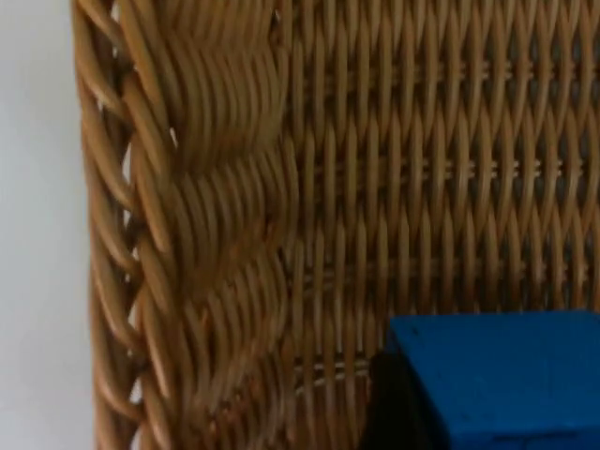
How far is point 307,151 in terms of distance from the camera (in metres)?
0.147

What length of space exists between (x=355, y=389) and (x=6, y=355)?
0.096 metres

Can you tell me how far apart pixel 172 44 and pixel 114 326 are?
4.8 centimetres

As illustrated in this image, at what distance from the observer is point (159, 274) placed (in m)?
0.095

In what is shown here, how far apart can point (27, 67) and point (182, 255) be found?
0.089 meters

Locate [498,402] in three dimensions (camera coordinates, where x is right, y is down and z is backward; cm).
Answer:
(3.2, 2.7, -9.5)

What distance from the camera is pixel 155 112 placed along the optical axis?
94 millimetres

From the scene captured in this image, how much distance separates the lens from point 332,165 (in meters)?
0.151

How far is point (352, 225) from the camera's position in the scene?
15.5cm

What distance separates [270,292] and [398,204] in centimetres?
4.3

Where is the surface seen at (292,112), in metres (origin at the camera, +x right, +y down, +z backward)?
(-0.003, -0.031, -0.145)

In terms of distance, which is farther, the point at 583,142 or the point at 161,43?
the point at 583,142

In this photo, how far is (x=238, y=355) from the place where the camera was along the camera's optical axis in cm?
12.4

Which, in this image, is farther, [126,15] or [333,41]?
[333,41]

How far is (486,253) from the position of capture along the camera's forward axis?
0.157 meters

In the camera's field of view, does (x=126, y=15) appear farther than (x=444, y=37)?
No

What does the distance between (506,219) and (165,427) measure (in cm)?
10.6

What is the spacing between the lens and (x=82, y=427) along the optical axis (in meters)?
0.162

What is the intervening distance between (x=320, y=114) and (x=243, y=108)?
0.106 ft

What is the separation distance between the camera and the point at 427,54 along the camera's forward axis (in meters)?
0.150

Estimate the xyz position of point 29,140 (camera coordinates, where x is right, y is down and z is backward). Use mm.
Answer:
(-73, -25, -155)
